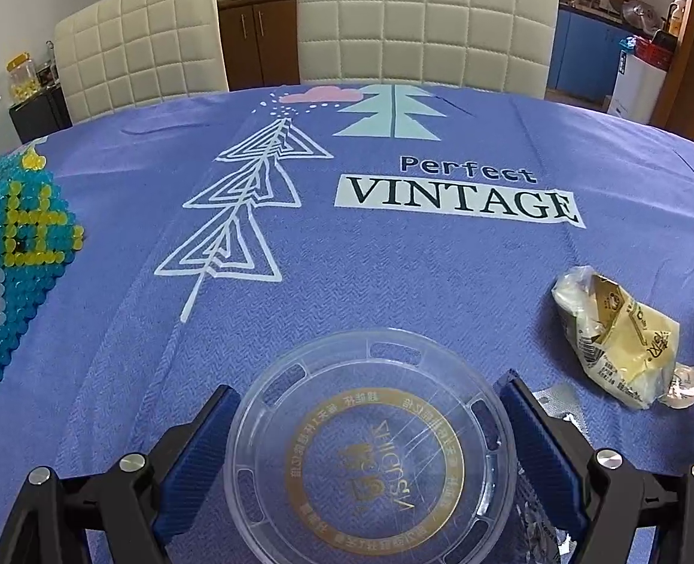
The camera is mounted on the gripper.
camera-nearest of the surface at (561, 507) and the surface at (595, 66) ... surface at (561, 507)
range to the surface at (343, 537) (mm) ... 95
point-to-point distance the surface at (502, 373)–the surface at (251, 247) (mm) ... 152
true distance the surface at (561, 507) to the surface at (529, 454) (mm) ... 24
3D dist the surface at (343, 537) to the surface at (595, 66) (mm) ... 3287
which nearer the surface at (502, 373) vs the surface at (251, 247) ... surface at (502, 373)
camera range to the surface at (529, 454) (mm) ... 87
